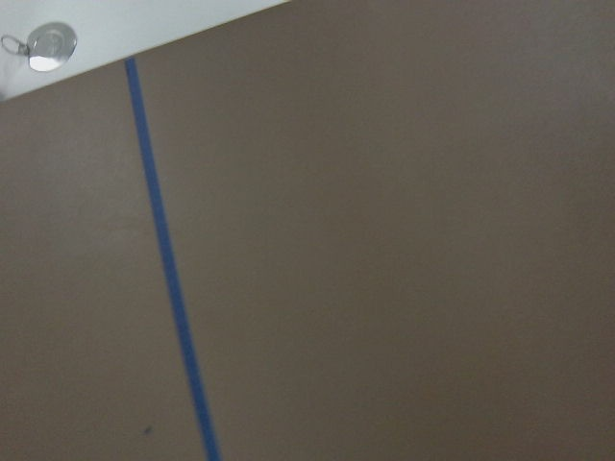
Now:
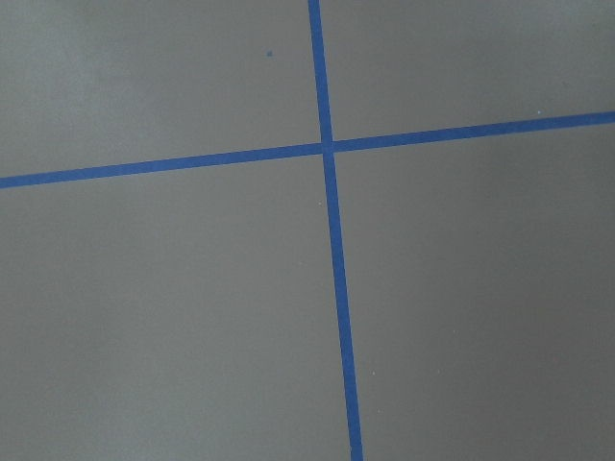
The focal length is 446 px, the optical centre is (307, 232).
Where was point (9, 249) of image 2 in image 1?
out of view
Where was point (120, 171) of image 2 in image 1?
out of view
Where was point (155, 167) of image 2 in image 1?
out of view
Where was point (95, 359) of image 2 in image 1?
out of view
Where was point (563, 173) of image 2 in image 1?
out of view
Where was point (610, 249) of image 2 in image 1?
out of view
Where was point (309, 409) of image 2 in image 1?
out of view
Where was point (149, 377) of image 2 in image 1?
out of view
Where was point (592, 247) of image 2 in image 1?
out of view
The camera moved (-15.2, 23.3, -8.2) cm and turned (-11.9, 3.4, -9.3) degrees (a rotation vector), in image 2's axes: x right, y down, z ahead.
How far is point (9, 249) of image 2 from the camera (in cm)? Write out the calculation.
Match in image 1: out of view, so can't triangulate
Estimated depth ≈ 40.9 cm
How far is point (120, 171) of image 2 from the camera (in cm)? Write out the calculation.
Match in image 1: out of view, so can't triangulate
Estimated depth ≈ 40.5 cm
